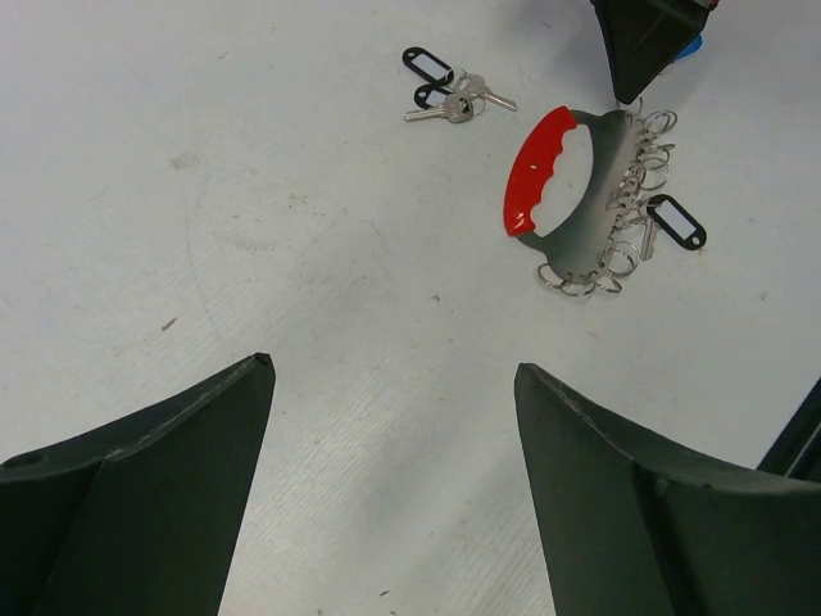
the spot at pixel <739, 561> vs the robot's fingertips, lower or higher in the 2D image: lower
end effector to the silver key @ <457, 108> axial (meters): 0.288
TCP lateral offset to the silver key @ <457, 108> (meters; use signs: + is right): 0.039
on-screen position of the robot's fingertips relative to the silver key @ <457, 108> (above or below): below
